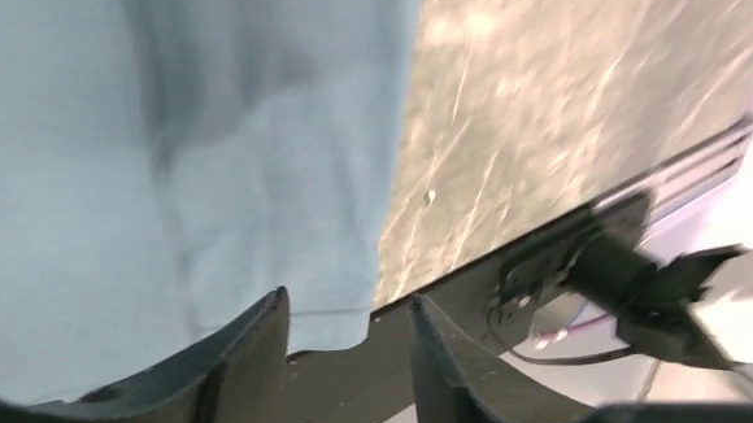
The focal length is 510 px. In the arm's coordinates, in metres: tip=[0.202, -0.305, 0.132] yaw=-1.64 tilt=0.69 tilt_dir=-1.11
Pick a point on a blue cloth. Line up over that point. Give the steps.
Blue cloth: at (181, 96)
Where the gripper would land: (206, 169)
Error right in the image: about -0.005 m
Error up in the image: about 0.035 m
Image right, in the arm's axes = (cos(yaw), sin(yaw)) = (cos(-1.64), sin(-1.64)) = (-0.069, -0.998)
Image up, in the arm's axes = (-sin(yaw), cos(yaw)) = (0.998, -0.069)
Move = error right * image right + error up * image up = -0.005 * (-0.069, -0.998) + 0.035 * (0.998, -0.069) = (0.035, 0.003) m
Target = tip + move = (0.202, -0.305) + (0.035, 0.003) = (0.237, -0.302) m
Distance to move = sqrt(0.035^2 + 0.003^2) = 0.035 m
Lined up before the move (within 0.02 m)? 0.035 >= 0.02, so no
